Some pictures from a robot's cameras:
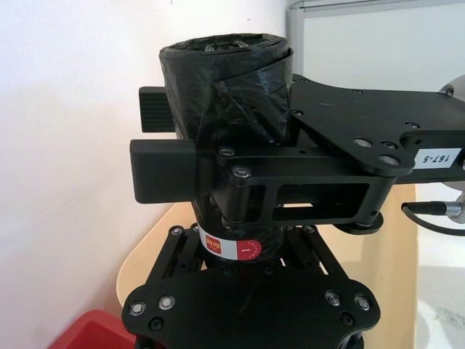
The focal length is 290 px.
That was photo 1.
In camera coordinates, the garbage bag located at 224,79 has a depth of eighty-six millimetres.
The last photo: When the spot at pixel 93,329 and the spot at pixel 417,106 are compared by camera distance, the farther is the spot at pixel 93,329.
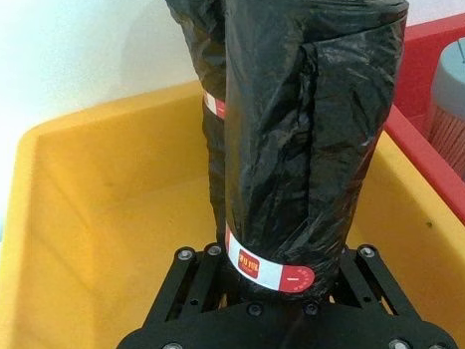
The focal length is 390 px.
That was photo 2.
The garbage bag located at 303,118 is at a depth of eighty-six millimetres.
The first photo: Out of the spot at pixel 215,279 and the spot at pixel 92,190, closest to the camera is the spot at pixel 215,279.
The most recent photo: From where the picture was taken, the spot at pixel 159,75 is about two hundred thirty-three millimetres away.
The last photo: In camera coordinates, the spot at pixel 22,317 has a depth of one hundred fifty-three millimetres.
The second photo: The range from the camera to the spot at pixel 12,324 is one hundred forty-six millimetres.
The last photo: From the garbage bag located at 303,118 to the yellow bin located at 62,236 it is one hundred seventy-one millimetres.
